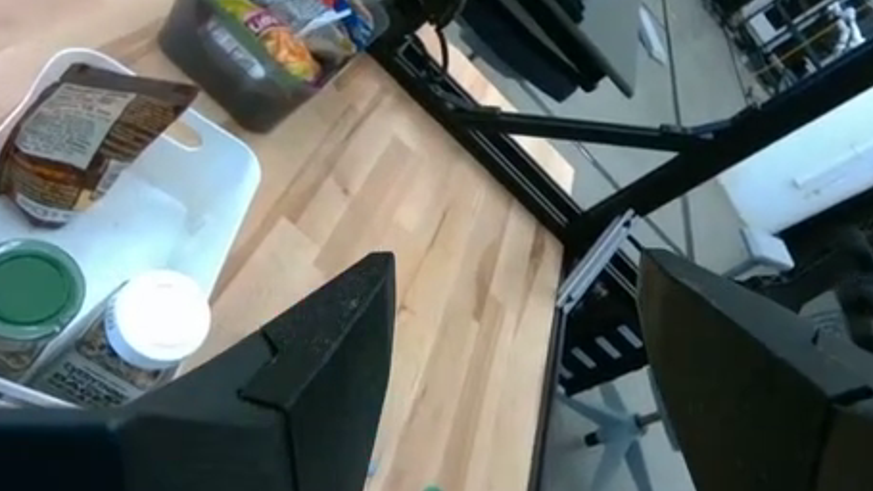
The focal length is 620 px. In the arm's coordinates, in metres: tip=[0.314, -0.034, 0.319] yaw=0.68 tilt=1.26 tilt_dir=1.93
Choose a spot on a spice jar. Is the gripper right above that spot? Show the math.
Spice jar: pixel (12, 303)
Where the gripper would land: below the image
Error right in the image ≈ -0.055 m
Error up in the image ≈ 0.072 m
Image right, in the arm's axes = (cos(yaw), sin(yaw)) = (cos(0.68), sin(0.68)) = (0.778, 0.629)
Image up, in the arm's axes = (-sin(yaw), cos(yaw)) = (-0.629, 0.778)
Move = error right × image right + error up × image up = -0.055 × (0.778, 0.629) + 0.072 × (-0.629, 0.778) = (-0.088, 0.021) m
Goal = tip + move = (0.314, -0.034) + (-0.088, 0.021) = (0.226, -0.013) m
Distance to move = √((-0.088)² + 0.021²) = 0.090 m
Lined up (within 0.02 m)? 0.090 ≥ 0.02, so no
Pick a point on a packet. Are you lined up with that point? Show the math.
Packet: pixel (102, 112)
Where the gripper would land: below the image
Error right in the image ≈ -0.064 m
Error up in the image ≈ 0.204 m
Image right, in the arm's axes = (cos(yaw), sin(yaw)) = (cos(0.68), sin(0.68)) = (0.778, 0.629)
Image up, in the arm's axes = (-sin(yaw), cos(yaw)) = (-0.629, 0.778)
Move = error right × image right + error up × image up = -0.064 × (0.778, 0.629) + 0.204 × (-0.629, 0.778) = (-0.178, 0.118) m
Goal = tip + move = (0.314, -0.034) + (-0.178, 0.118) = (0.136, 0.084) m
Distance to move = √((-0.178)² + 0.118²) = 0.214 m
Lined up (within 0.02 m)? 0.214 ≥ 0.02, so no
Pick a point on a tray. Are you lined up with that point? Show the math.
Tray: pixel (162, 225)
Where the gripper would land: below the image
Error right in the image ≈ 0.007 m
Error up in the image ≈ 0.212 m
Image right, in the arm's axes = (cos(yaw), sin(yaw)) = (cos(0.68), sin(0.68)) = (0.778, 0.629)
Image up, in the arm's axes = (-sin(yaw), cos(yaw)) = (-0.629, 0.778)
Move = error right × image right + error up × image up = 0.007 × (0.778, 0.629) + 0.212 × (-0.629, 0.778) = (-0.128, 0.169) m
Goal = tip + move = (0.314, -0.034) + (-0.128, 0.169) = (0.186, 0.135) m
Distance to move = √((-0.128)² + 0.169²) = 0.212 m
Lined up (within 0.02 m)? 0.212 ≥ 0.02, so no
